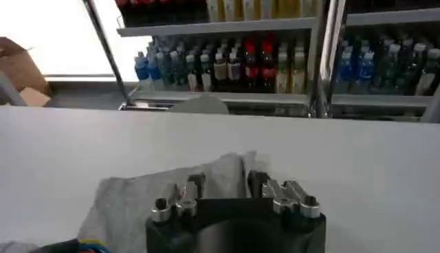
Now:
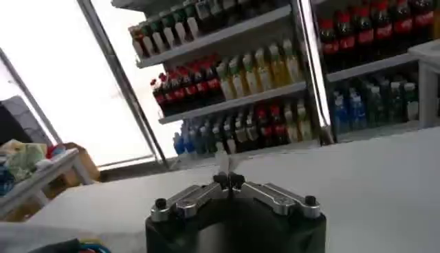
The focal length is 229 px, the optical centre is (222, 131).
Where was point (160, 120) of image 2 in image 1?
[119, 30]
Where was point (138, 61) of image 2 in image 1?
out of view
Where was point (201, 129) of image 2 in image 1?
[172, 54]
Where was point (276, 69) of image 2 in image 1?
out of view
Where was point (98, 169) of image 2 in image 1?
[45, 79]
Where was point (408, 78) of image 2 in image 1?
[434, 42]
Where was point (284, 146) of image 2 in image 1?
[269, 95]
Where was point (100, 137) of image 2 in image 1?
[47, 40]
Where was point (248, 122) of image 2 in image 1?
[232, 56]
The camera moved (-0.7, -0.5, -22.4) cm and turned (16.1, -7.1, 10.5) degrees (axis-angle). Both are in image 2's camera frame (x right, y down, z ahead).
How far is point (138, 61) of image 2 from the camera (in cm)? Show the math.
Same point in image 1: out of view, so can't triangulate
Depth by eye ~ 136.8 cm
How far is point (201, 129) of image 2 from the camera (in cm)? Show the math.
Same point in image 1: (172, 54)
Lens distortion: small
With the camera's turn undone = (172, 54) rotated by (-16.1, 7.1, -10.5) degrees = (196, 129)
Parallax in x = 196 - 201 = -5 px, too small to triangulate
Depth by eye ~ 140.5 cm
